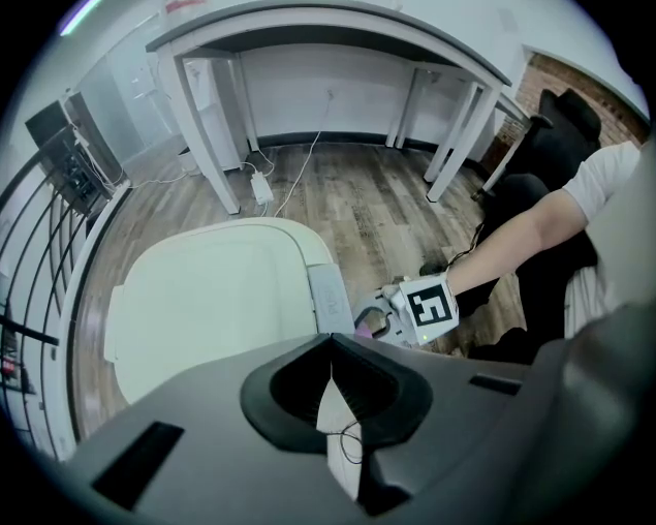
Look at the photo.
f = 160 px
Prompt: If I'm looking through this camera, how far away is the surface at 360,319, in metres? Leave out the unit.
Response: 0.271

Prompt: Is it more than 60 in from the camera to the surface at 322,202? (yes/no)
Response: no

